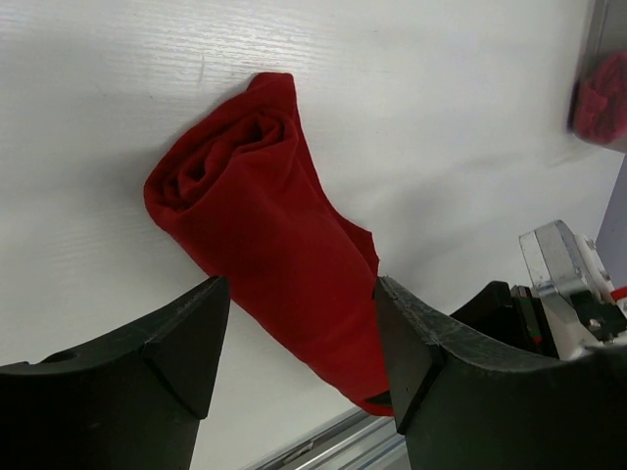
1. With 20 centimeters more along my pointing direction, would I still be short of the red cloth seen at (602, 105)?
yes
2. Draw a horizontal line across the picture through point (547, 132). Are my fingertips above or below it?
below
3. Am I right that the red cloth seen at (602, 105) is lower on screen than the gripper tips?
no
